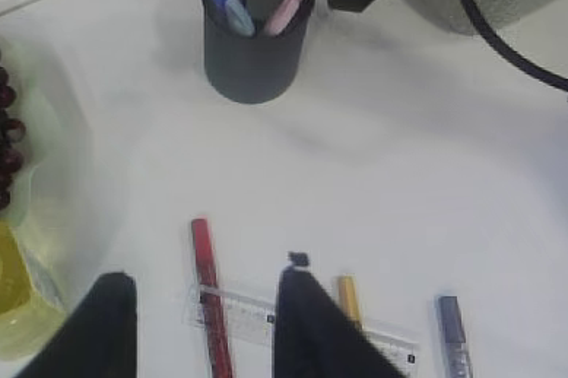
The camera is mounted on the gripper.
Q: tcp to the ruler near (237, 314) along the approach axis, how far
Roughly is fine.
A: About 34 cm.
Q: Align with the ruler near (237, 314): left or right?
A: Right.
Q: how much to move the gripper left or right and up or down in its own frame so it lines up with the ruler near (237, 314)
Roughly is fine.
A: Right 3 cm and down 24 cm.
